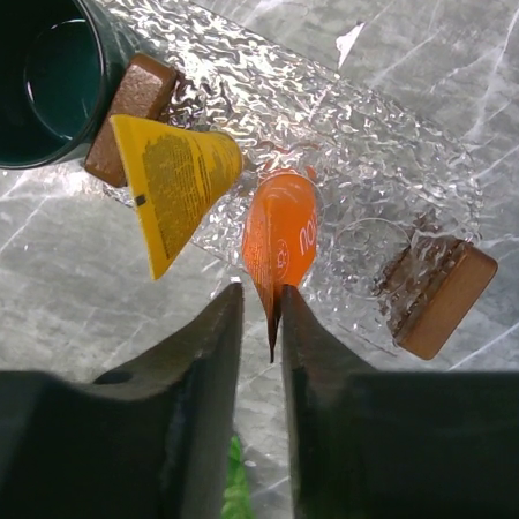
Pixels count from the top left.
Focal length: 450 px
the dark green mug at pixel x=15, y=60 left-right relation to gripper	left
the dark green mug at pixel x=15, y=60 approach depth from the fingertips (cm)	16
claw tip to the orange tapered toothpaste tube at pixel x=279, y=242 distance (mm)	20
